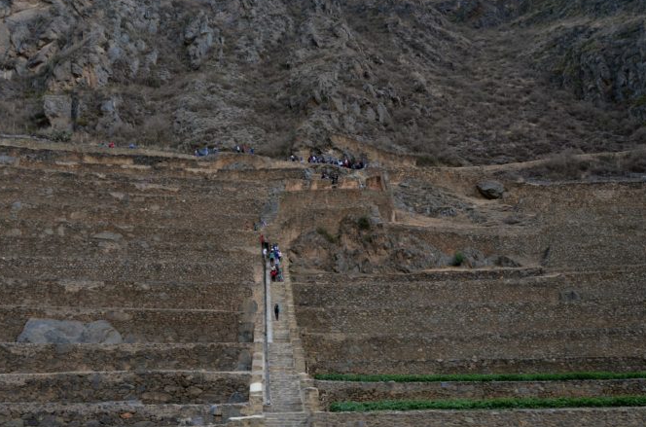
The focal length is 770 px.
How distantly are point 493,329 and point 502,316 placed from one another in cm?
93

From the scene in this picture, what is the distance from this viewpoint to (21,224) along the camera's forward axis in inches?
1385

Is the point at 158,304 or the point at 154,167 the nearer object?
the point at 158,304

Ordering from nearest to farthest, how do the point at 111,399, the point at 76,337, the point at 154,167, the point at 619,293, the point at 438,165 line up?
1. the point at 111,399
2. the point at 76,337
3. the point at 619,293
4. the point at 154,167
5. the point at 438,165

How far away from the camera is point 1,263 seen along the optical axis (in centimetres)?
3156

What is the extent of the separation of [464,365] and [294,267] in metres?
11.7

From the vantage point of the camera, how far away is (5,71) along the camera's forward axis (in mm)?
65262

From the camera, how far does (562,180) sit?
5334 centimetres

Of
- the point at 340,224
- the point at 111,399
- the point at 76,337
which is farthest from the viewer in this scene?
the point at 340,224

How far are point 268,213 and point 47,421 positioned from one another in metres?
20.5

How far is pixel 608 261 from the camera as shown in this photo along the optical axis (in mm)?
39095

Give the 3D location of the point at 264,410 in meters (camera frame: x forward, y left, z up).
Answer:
(22.24, 1.70, -5.66)

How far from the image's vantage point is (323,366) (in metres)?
28.4

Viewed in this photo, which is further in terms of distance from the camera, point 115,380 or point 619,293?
point 619,293

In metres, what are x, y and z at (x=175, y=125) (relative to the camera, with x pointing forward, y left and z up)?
(62.47, 12.11, 7.19)

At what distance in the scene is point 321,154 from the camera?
57681 millimetres

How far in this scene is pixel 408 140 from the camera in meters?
66.3

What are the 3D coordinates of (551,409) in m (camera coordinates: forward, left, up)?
(22.86, -6.53, -5.64)

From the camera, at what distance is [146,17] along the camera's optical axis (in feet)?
256

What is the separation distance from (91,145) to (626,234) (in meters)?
34.0

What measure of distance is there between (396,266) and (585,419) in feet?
54.5

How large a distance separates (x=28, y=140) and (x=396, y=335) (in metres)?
31.7

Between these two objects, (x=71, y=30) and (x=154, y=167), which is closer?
(x=154, y=167)
